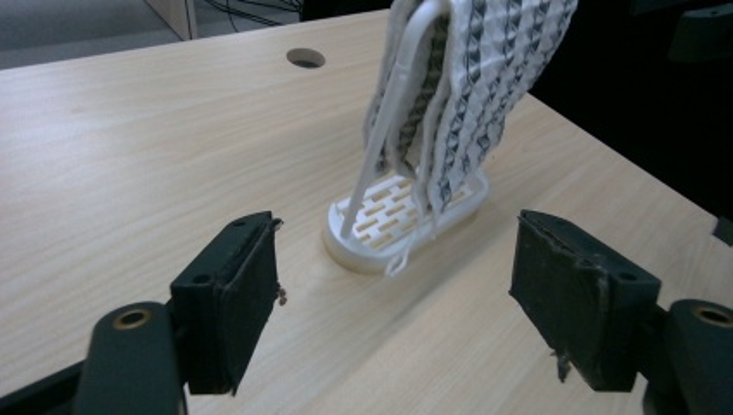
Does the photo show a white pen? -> No
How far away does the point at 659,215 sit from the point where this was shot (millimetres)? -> 418 millimetres, roughly.
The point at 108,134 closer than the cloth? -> No
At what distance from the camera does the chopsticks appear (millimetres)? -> This photo doesn't show any chopsticks.
